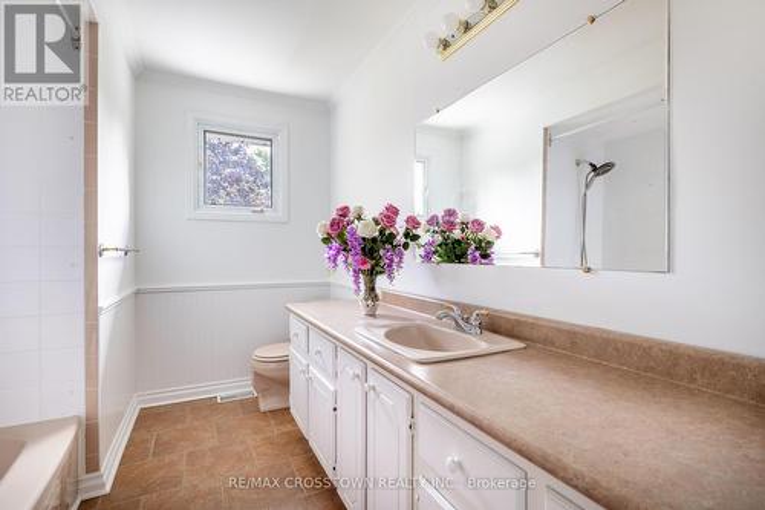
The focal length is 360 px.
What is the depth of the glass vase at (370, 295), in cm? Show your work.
Edge pixels: (370, 273), (370, 317)
True size ≈ 23.7 cm
Size in pixels = 317 − 273 = 44 px
Distance from the camera = focal length × true size ÷ size in pixels = 360 × 23.7 ÷ 44 = 193.9 cm
